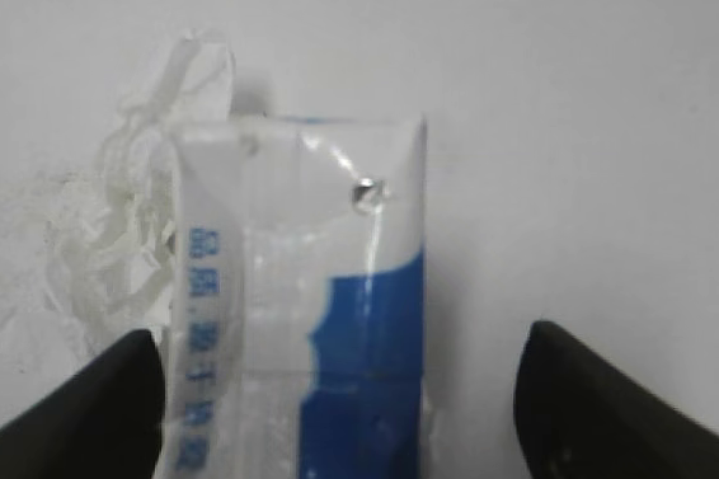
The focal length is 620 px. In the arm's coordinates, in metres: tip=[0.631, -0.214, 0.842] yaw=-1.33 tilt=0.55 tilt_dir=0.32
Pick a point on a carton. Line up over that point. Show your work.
Carton: pixel (302, 362)
Going straight down, the gripper lands at: (344, 379)
Offset right in the picture ≈ -0.004 m
Offset up in the picture ≈ 0.006 m
Picture right, in the arm's axes = (cos(yaw), sin(yaw)) = (cos(-1.33), sin(-1.33)) = (0.238, -0.971)
Picture up, in the arm's axes = (-sin(yaw), cos(yaw)) = (0.971, 0.238)
Move = offset right × picture right + offset up × picture up = -0.004 × (0.238, -0.971) + 0.006 × (0.971, 0.238) = (0.005, 0.005) m
New position = tip + move = (0.631, -0.214) + (0.005, 0.005) = (0.636, -0.209) m
Distance to move = √(0.005² + 0.005²) = 0.007 m
Lined up to begin with (within 0.02 m)? 0.007 < 0.02, so yes
